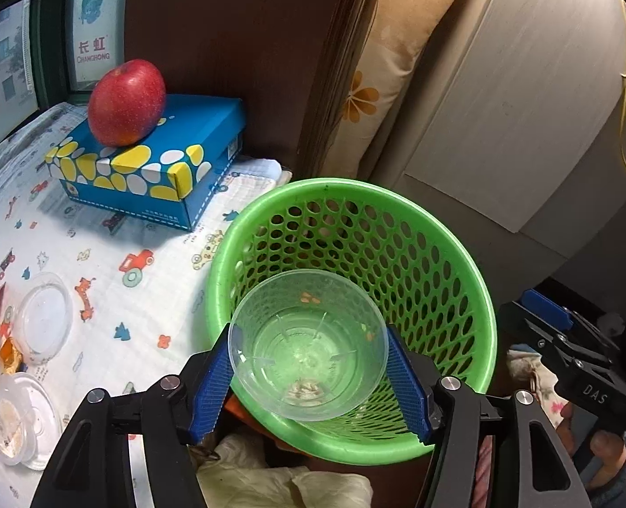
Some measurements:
The camera is separated from point [217, 93] by 29 cm.
Along the camera's viewing axis, point [191, 155] is 21 cm out.
The range offset of point [394, 306] beyond point [133, 228] is 11 cm.
Seen from the camera, point [396, 445] lies at a depth of 14 cm.
The distance of point [396, 445] from point [133, 228] is about 32 cm.
